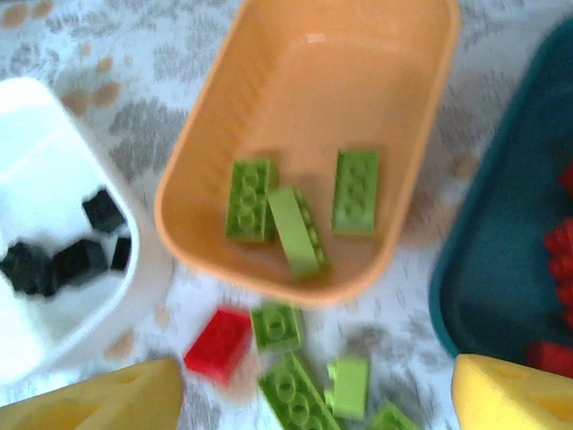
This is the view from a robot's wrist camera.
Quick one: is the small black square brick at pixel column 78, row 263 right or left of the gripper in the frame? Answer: Left
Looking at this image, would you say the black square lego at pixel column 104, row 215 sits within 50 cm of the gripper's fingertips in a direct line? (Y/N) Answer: Y
